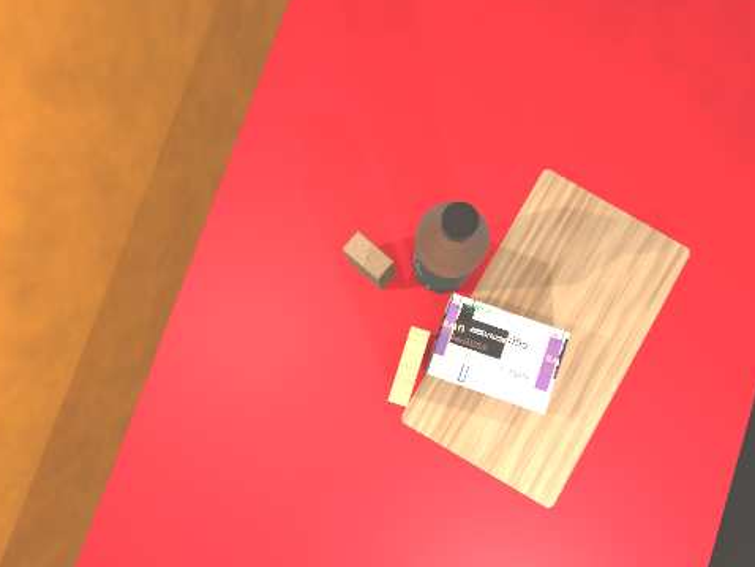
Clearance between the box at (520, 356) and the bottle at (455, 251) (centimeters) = 0.7
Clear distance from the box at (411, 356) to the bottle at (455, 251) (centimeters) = 5.4
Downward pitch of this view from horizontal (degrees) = 81
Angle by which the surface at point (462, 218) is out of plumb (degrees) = 90
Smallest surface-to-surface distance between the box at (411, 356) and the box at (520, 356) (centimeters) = 1.2
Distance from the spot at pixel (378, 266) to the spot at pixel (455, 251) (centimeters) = 10.6
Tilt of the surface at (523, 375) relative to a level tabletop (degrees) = 0
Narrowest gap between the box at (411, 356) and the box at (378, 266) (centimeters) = 6.0
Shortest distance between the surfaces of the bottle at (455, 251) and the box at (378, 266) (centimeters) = 2.3
